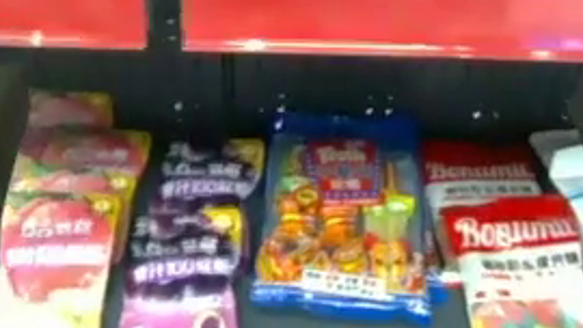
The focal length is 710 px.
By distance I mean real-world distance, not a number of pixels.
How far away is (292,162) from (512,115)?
26.1 cm

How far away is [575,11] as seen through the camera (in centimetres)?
32.5

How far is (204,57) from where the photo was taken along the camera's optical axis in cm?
74.4

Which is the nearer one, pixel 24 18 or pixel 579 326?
pixel 24 18

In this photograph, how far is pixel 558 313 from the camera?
2.154 feet

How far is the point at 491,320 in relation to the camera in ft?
2.146

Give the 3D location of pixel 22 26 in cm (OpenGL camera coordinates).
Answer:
(-12.9, 6.6, -32.7)

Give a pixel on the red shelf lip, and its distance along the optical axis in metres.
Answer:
(426,11), 0.324 metres

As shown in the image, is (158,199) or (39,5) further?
(158,199)

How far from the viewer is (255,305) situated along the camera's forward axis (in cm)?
66.2

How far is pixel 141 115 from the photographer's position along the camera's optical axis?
0.799 m

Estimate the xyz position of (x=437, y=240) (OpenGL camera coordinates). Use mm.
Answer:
(141, -74, -704)

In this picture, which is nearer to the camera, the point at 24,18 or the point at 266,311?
the point at 24,18

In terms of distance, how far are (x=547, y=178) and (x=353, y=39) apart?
484 mm

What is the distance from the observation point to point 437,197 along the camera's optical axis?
74.0 cm

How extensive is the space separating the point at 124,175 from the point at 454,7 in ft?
1.604

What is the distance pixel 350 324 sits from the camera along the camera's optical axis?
657 millimetres

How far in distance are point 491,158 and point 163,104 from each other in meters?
0.368
